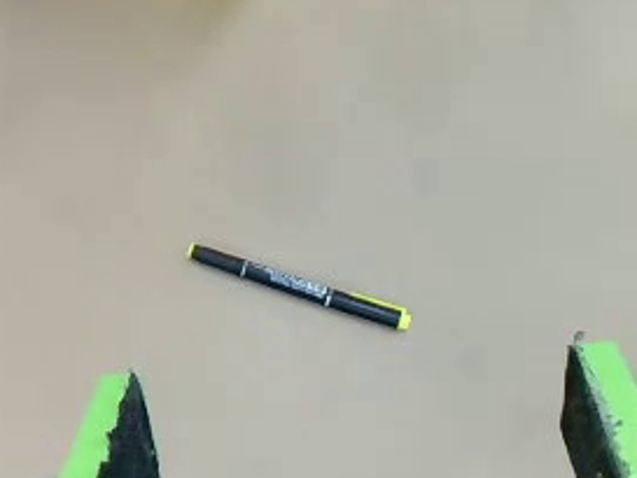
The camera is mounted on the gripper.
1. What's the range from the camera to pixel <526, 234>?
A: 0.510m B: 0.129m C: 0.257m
A
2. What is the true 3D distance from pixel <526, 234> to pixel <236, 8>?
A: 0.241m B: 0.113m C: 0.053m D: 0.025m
A
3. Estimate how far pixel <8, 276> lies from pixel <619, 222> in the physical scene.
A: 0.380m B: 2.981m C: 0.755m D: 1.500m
A
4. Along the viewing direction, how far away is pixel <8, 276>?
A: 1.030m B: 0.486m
B
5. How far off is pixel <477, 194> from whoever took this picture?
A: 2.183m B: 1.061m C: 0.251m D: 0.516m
D
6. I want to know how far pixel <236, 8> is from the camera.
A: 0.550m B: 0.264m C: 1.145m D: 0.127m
A
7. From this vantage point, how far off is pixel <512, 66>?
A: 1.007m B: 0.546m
B
